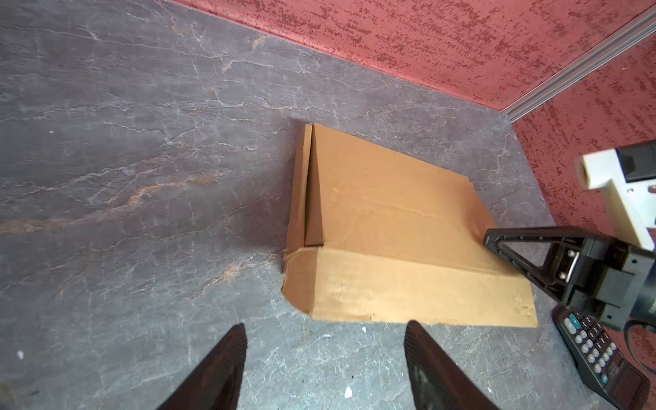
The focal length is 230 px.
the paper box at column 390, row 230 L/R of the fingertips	right
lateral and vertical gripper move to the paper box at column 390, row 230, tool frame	right: 6.1 centimeters, down: 3.1 centimeters
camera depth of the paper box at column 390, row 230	21.6 centimeters
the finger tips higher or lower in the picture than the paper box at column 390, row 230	lower
